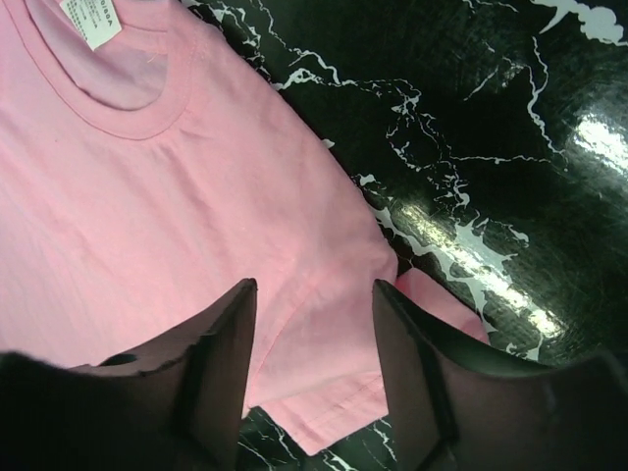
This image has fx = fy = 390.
The lateral move that lines the hand up with the pink cloth seen at x=164, y=181 is 9.6 cm to the left.
I need to move sideways to line up with the white label seen at x=94, y=19, and the move is 12.4 cm to the left.
